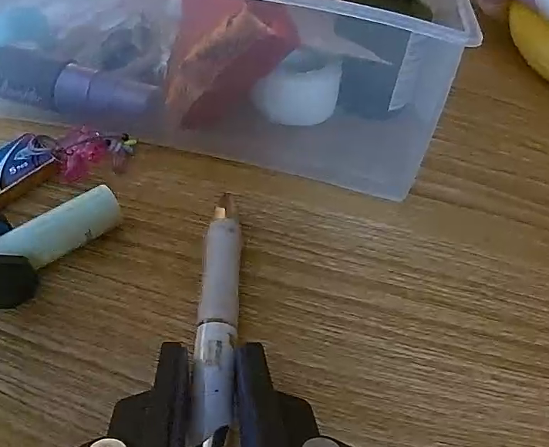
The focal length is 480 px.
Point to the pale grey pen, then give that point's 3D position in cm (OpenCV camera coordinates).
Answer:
(219, 286), at (-1.6, 1.8, 13.6)

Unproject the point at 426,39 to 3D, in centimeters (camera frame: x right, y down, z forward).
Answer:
(4.6, -5.3, 12.8)

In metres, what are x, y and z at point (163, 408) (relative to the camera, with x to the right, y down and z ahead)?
(-0.021, 0.037, 0.087)

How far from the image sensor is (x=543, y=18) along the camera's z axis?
0.209 m

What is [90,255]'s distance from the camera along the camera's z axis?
0.152 m

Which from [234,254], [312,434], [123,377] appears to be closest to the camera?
[312,434]

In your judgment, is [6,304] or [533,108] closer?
[6,304]

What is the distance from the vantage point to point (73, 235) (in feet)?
0.476

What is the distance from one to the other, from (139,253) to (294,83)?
0.076 metres

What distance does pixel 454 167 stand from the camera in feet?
0.651

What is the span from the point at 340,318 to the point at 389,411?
33 millimetres

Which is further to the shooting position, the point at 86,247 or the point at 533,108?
the point at 533,108

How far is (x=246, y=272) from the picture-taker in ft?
0.500

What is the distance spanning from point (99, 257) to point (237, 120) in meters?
0.069

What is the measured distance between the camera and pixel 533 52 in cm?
24.6

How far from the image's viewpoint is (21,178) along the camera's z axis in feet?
0.539

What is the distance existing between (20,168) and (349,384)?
0.142 m

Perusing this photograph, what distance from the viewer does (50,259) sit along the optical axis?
0.142 meters
